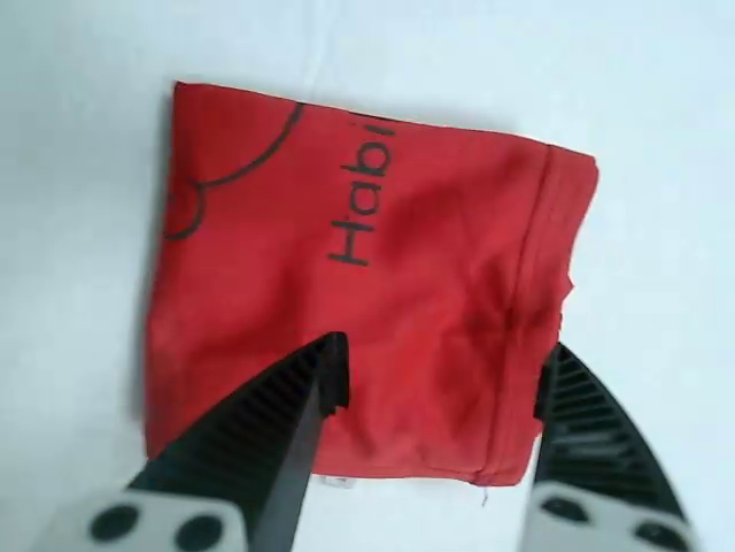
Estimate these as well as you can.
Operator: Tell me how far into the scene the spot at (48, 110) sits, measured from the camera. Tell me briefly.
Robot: The camera is separated from the spot at (48, 110) by 190 millimeters.
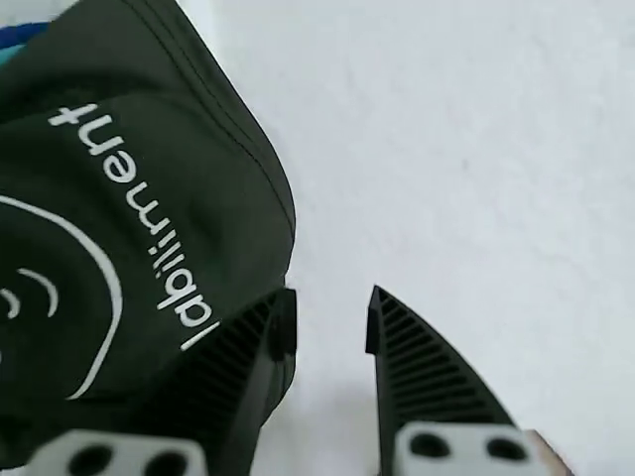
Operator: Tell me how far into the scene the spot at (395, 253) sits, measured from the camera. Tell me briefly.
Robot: The camera is separated from the spot at (395, 253) by 240 millimeters.
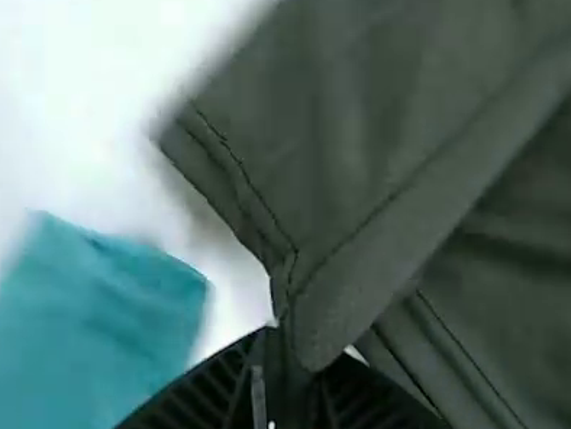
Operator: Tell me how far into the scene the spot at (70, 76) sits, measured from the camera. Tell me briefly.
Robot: The camera is separated from the spot at (70, 76) by 205 millimeters.
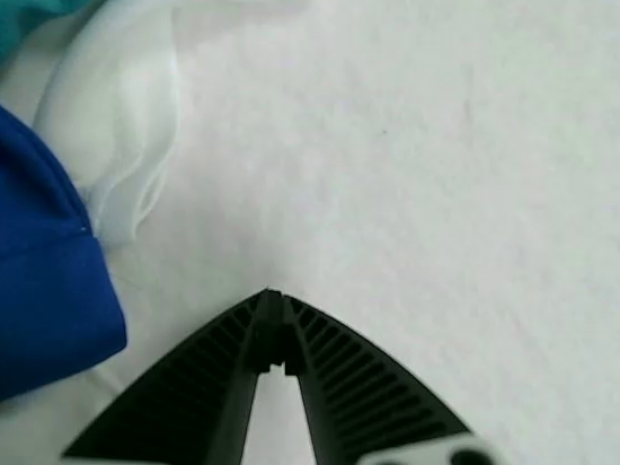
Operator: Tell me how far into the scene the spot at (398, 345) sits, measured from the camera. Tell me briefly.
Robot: The camera is separated from the spot at (398, 345) by 150 millimeters.
